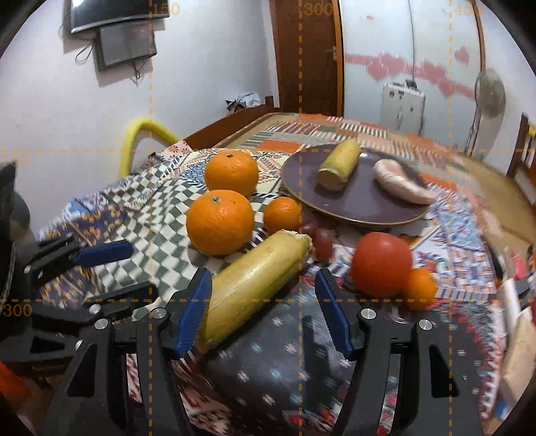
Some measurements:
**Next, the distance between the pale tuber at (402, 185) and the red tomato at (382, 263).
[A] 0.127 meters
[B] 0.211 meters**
[A]

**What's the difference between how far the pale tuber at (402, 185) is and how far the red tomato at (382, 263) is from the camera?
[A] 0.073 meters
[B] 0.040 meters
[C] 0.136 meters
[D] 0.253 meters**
[A]

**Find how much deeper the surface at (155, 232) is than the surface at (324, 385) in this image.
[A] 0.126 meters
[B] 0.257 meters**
[A]

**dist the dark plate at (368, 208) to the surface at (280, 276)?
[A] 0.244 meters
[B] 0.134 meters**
[B]

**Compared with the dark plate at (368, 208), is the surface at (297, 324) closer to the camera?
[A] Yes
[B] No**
[A]

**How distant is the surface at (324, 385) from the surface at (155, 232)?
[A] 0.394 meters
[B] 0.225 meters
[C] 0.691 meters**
[B]

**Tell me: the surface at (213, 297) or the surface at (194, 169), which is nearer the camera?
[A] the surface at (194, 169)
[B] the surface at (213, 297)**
[B]

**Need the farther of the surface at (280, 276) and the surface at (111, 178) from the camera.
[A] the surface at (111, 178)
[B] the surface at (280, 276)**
[A]

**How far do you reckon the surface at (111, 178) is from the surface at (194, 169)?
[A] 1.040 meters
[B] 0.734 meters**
[A]

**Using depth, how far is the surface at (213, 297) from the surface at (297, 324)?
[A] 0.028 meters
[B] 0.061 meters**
[B]

